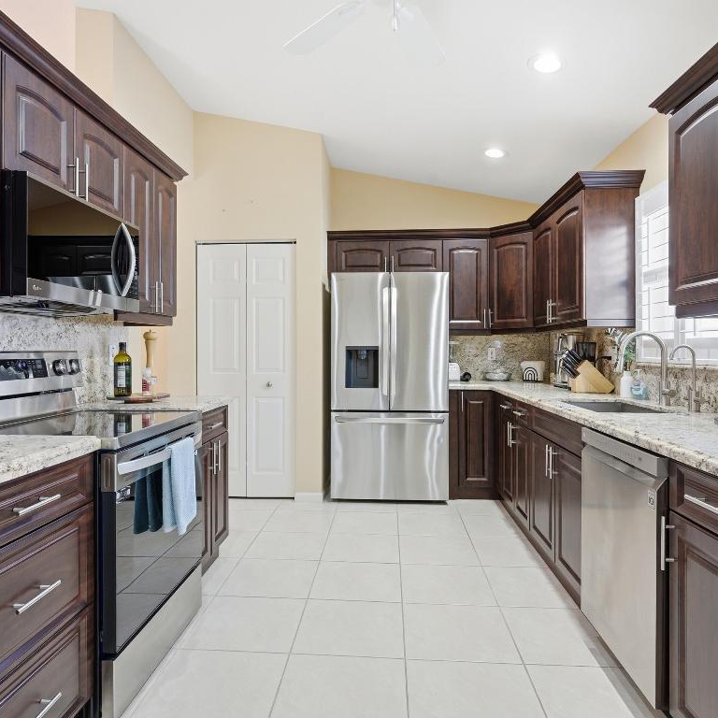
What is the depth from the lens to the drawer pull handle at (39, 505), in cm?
127.4
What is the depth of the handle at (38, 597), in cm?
134.7
